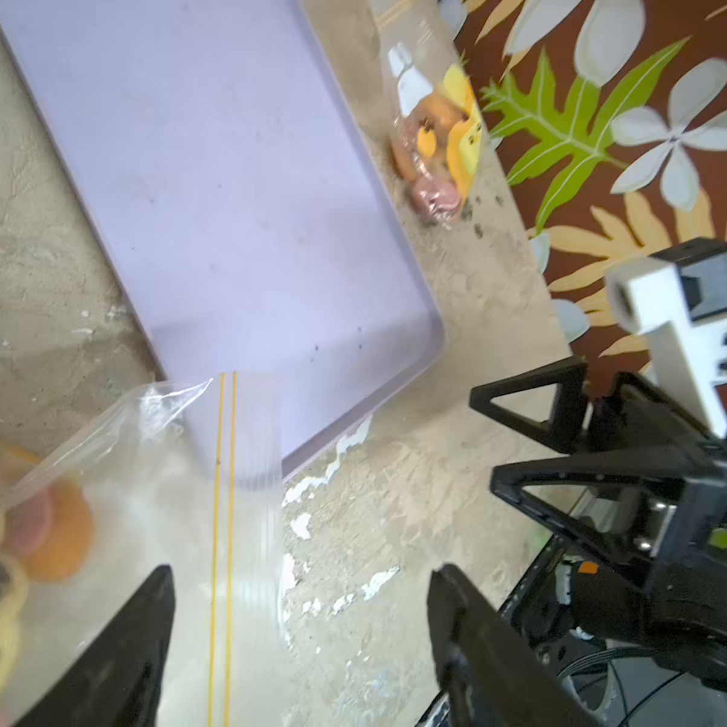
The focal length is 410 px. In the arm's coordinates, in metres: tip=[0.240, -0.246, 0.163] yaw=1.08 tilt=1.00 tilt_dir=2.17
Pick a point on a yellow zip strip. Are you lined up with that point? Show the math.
Yellow zip strip: at (222, 374)
Spot straight below the gripper: (136, 557)
Offset right in the image: about 0.034 m
Offset up in the image: about 0.095 m
Image right, in the arm's axes = (cos(yaw), sin(yaw)) = (cos(1.08), sin(1.08)) = (0.471, 0.882)
Image up, in the arm's axes = (-sin(yaw), cos(yaw)) = (-0.882, 0.471)
Move = offset right * image right + offset up * image up = 0.034 * (0.471, 0.882) + 0.095 * (-0.882, 0.471) = (-0.068, 0.075) m
Goal = tip + move = (0.240, -0.246) + (-0.068, 0.075) = (0.172, -0.171) m
Length of the move = sqrt((-0.068)^2 + 0.075^2) = 0.101 m
Lined up (within 0.02 m)? 0.101 >= 0.02, so no
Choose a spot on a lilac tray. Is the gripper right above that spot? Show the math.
Lilac tray: at (190, 102)
Spot straight below the gripper: (136, 557)
Offset right in the image: about -0.006 m (measured in the arm's xy plane; from this camera angle, the point appears right of the landing spot)
Offset up in the image: about 0.283 m
Image right, in the arm's axes = (cos(yaw), sin(yaw)) = (cos(1.08), sin(1.08)) = (0.471, 0.882)
Image up, in the arm's axes = (-sin(yaw), cos(yaw)) = (-0.882, 0.471)
Move = offset right * image right + offset up * image up = -0.006 * (0.471, 0.882) + 0.283 * (-0.882, 0.471) = (-0.252, 0.128) m
Goal = tip + move = (0.240, -0.246) + (-0.252, 0.128) = (-0.012, -0.118) m
Length of the move = sqrt((-0.252)^2 + 0.128^2) = 0.283 m
Lined up (within 0.02 m)? 0.283 >= 0.02, so no
